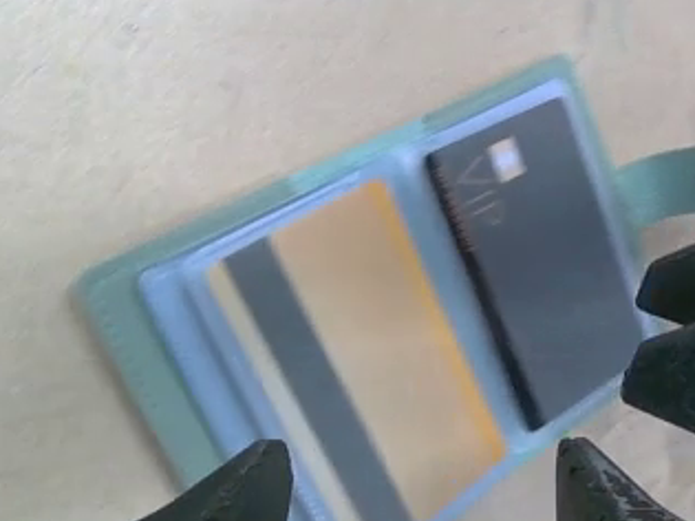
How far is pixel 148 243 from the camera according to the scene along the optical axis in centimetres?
20.8

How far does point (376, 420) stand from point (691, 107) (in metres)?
0.166

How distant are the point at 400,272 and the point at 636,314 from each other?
0.088 metres

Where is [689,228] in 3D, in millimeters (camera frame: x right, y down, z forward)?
(119, -11, 289)

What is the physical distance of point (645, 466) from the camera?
0.275 metres

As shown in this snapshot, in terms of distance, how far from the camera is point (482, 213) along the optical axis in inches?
9.35

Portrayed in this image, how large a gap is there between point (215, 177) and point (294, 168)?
0.021 m

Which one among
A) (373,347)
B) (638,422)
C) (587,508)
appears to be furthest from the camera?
(638,422)

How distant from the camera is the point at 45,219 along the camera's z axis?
19.8cm

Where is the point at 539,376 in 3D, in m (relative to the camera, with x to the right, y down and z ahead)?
(0.056, 0.034, 0.244)

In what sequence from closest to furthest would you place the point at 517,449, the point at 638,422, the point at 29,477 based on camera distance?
the point at 29,477 < the point at 517,449 < the point at 638,422

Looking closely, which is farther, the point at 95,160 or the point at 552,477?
the point at 552,477

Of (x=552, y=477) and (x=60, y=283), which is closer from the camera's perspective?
(x=60, y=283)

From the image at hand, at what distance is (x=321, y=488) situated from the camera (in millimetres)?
213

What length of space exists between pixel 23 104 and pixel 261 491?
115mm

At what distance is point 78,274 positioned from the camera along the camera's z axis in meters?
0.200

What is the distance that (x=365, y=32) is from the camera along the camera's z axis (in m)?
0.237

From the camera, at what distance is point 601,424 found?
0.267 m

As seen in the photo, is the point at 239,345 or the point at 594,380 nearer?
the point at 239,345

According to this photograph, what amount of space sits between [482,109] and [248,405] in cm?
10.7

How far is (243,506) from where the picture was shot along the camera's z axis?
0.367 ft

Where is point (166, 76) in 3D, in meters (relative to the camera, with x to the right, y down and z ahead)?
(-0.042, -0.043, 0.212)

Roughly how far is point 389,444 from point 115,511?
0.220 ft
